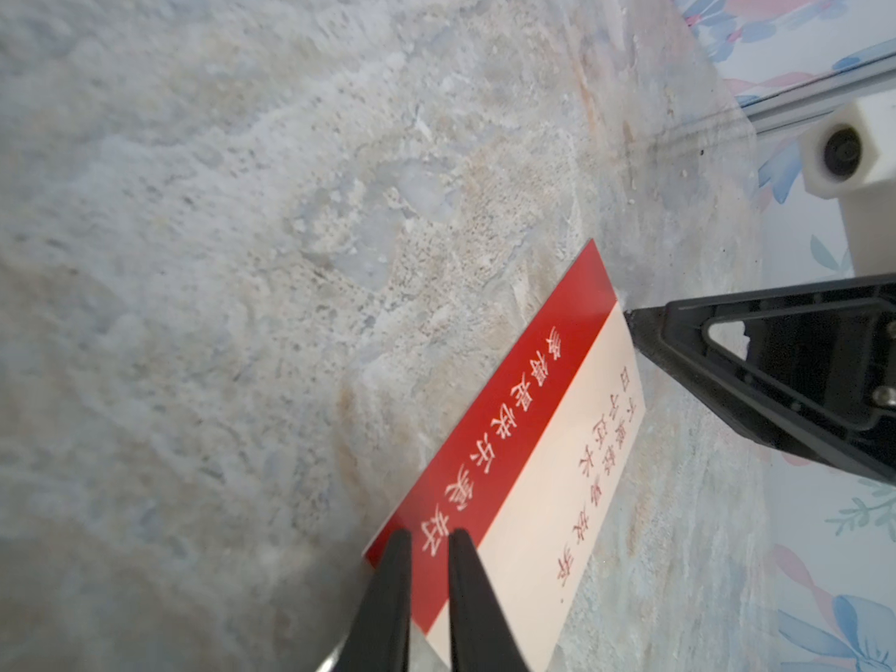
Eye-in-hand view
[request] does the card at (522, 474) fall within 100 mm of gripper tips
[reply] yes
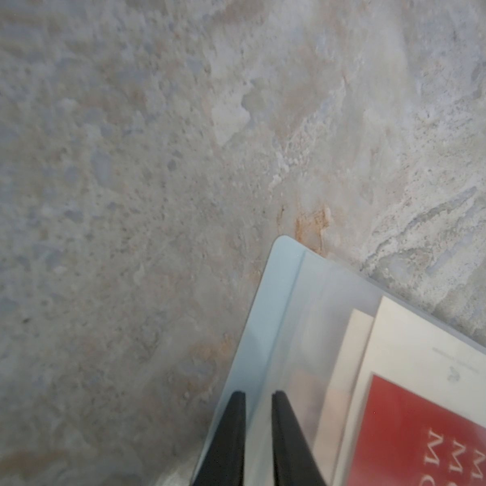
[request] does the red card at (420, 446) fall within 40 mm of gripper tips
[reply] no
